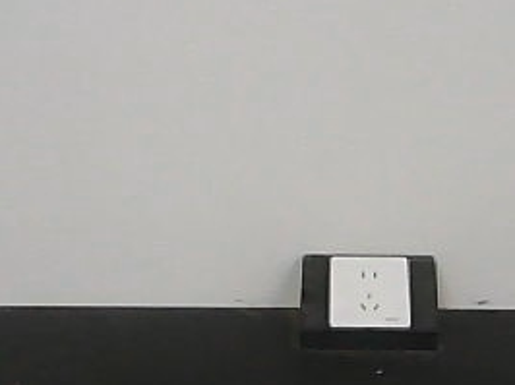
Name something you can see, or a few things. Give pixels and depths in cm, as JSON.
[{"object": "black socket mounting box", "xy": [424, 333], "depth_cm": 99.2}]
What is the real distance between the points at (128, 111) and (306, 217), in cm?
21.9
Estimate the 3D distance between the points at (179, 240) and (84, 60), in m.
0.21
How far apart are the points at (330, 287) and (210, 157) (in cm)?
18.7
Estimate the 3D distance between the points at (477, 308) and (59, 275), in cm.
47.1
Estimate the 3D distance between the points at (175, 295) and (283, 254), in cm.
13.4
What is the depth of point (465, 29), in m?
0.95
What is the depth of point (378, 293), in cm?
101.0
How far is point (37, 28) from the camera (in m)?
0.96
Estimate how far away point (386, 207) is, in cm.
103.4
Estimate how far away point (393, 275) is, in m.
1.02
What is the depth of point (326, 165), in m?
1.01
